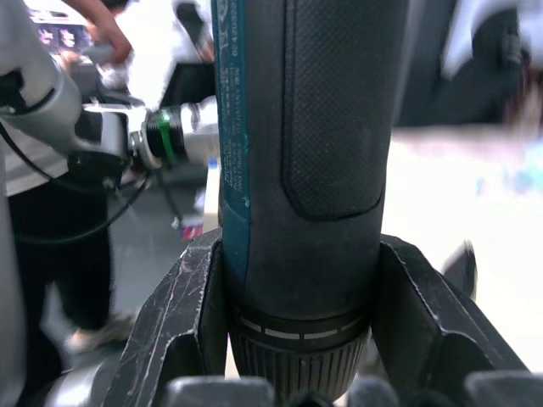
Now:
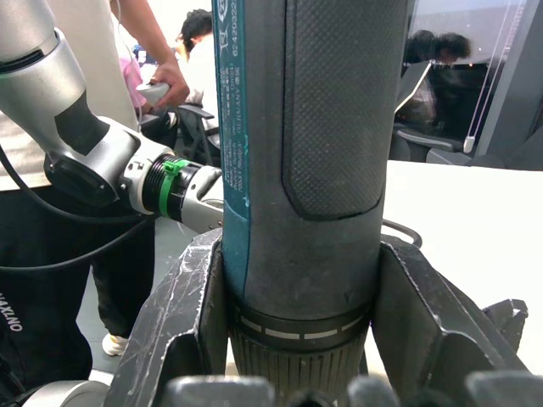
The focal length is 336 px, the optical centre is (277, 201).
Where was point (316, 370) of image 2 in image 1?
on the gripper
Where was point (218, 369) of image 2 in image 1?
on the gripper
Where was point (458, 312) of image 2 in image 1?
on the gripper
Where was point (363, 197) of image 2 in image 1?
on the gripper
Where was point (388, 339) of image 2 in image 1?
on the gripper
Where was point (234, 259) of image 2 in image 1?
on the gripper
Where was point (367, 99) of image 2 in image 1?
on the gripper
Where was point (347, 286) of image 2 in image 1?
on the gripper
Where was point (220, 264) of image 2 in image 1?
on the gripper
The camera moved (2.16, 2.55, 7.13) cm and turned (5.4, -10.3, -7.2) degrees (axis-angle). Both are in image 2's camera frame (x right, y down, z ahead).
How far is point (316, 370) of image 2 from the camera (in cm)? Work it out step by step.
In image 1: it moves with the camera, so can't triangulate
Estimated depth ~ 7.9 cm
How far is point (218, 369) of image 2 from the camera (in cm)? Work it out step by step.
In image 1: it moves with the camera, so can't triangulate
Estimated depth ~ 6.5 cm
